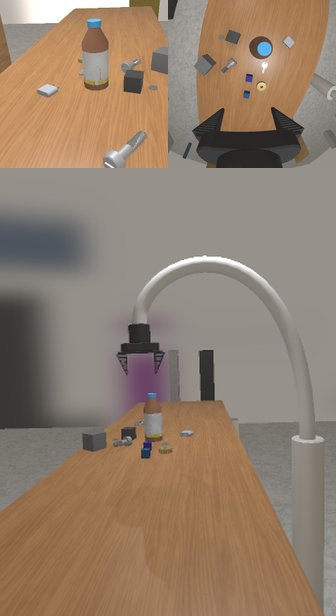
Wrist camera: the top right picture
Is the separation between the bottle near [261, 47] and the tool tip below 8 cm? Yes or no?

No.

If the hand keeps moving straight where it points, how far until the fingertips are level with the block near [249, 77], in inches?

~8.0 in.

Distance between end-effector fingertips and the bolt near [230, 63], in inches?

~8.2 in.

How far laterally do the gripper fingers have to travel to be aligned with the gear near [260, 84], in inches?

Right 2.0 in.

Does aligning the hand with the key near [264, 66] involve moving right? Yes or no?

Yes.

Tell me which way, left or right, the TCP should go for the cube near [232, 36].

Left.

